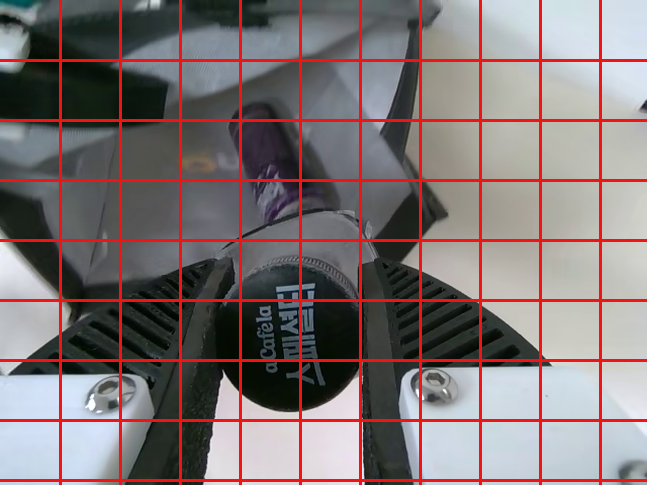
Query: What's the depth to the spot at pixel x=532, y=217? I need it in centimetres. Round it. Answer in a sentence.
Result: Relative to the camera, the spot at pixel x=532, y=217 sits at a depth of 36 cm.
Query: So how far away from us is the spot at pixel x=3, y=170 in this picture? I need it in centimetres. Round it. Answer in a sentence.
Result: The spot at pixel x=3, y=170 is at a depth of 20 cm.
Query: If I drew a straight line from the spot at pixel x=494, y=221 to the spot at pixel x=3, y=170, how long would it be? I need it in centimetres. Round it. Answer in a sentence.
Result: The distance from the spot at pixel x=494, y=221 to the spot at pixel x=3, y=170 is 36 cm.
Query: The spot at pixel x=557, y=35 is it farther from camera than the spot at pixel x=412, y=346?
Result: Yes
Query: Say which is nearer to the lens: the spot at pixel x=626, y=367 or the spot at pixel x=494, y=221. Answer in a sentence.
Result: Of the spot at pixel x=494, y=221 and the spot at pixel x=626, y=367, the one nearer the lens is the spot at pixel x=626, y=367.
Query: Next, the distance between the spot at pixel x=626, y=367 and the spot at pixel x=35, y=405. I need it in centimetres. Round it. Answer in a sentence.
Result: The distance of the spot at pixel x=626, y=367 from the spot at pixel x=35, y=405 is about 38 cm.
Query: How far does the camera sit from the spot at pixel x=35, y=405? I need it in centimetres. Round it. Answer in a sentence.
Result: The camera is separated from the spot at pixel x=35, y=405 by 6 cm.
